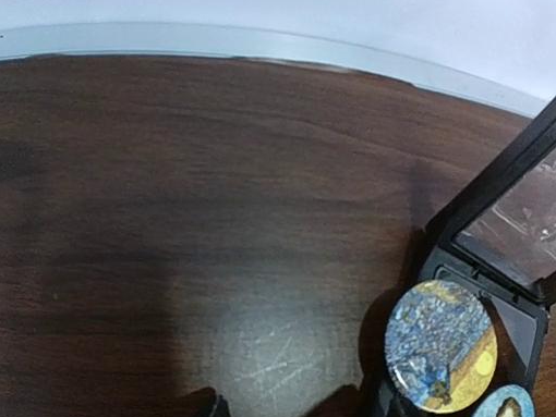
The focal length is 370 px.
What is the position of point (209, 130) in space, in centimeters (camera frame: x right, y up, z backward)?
(-2.4, 2.8, -12.6)

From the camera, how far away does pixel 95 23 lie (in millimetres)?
150

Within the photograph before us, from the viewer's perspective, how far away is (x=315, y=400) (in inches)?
4.02

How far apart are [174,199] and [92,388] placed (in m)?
0.064

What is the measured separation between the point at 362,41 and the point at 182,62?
99mm

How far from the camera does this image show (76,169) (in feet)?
0.361

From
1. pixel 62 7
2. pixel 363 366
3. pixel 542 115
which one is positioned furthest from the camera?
pixel 62 7

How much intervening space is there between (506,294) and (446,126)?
0.080m

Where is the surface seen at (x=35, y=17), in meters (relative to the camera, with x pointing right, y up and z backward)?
(-0.121, 0.094, -0.138)

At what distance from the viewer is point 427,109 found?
0.155 metres

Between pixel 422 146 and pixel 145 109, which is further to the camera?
pixel 422 146

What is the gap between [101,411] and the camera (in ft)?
0.287

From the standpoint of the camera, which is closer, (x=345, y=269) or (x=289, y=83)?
(x=345, y=269)

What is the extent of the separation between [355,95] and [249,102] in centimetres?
4.6

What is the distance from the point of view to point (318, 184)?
0.419 ft

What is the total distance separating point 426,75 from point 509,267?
0.118 m

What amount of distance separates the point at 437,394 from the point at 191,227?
0.092 m

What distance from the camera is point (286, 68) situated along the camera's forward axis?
0.470ft

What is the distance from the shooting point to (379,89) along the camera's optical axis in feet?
0.496

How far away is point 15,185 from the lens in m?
0.103

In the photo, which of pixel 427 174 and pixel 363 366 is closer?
pixel 363 366

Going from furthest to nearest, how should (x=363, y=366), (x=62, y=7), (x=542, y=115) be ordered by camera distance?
(x=62, y=7), (x=363, y=366), (x=542, y=115)

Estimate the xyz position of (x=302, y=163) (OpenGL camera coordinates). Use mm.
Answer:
(9, 16, -129)
